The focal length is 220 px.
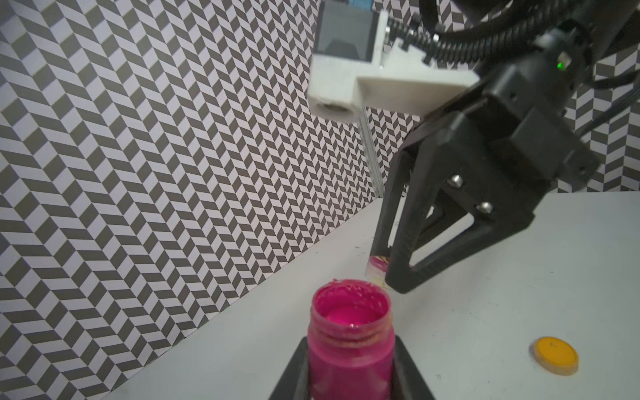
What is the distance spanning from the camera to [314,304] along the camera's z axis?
0.258 ft

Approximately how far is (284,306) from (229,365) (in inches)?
4.83

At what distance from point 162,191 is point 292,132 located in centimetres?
33.0

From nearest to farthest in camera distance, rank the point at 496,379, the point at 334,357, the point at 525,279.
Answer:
1. the point at 334,357
2. the point at 496,379
3. the point at 525,279

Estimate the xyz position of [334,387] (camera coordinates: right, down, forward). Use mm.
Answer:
(-2, 50, 70)

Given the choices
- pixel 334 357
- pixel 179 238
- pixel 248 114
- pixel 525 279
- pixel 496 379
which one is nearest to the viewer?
pixel 334 357

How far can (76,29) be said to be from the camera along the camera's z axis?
0.356 metres

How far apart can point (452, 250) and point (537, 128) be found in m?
0.065

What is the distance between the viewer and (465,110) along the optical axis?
0.112 m

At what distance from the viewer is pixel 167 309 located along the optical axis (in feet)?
1.492

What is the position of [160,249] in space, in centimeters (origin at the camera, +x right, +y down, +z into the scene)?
(-35.7, 6.4, 44.3)

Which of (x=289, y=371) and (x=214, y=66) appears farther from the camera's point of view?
(x=214, y=66)

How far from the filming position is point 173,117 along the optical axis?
443 millimetres

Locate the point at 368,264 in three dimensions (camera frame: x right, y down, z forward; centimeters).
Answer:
(1.9, 3.1, 15.0)

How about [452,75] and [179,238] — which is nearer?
[452,75]

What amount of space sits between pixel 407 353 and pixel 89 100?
570 millimetres

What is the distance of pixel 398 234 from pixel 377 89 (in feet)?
0.248

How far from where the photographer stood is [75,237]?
1.210 ft

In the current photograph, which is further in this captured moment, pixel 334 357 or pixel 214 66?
pixel 214 66

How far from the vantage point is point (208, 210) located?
1.621 feet

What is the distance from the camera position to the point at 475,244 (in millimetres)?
121

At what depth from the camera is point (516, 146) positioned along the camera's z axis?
0.318 ft

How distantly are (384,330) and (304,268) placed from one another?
0.490m
